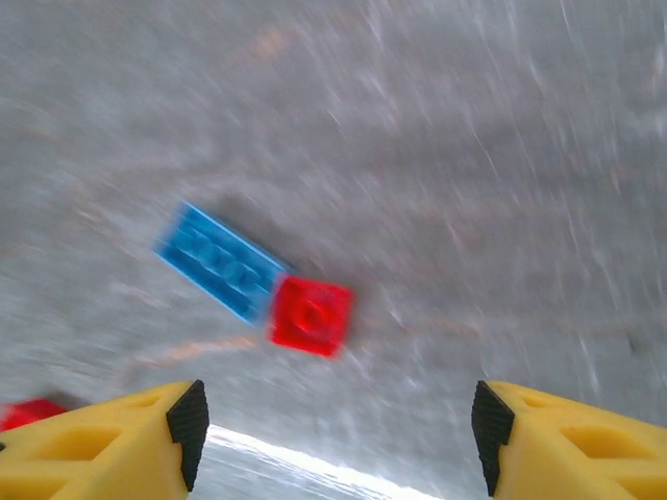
To get the blue brick located at 221,260 more centred, should the arm rotate the camera a bit right?
Answer:
no
If the gripper is at the image centre, which way, left or right, must it move in the image to get away from the blue brick located at 221,260?
Answer:
right
